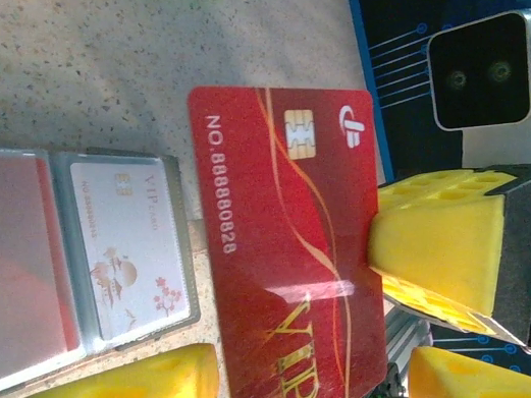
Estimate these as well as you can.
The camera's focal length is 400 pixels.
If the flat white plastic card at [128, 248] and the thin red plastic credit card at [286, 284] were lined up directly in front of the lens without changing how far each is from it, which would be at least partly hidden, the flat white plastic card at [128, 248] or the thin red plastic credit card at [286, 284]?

the flat white plastic card

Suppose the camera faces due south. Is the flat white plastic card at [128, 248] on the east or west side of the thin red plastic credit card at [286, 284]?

east

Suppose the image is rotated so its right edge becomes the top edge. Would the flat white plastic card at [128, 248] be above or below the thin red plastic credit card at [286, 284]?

below

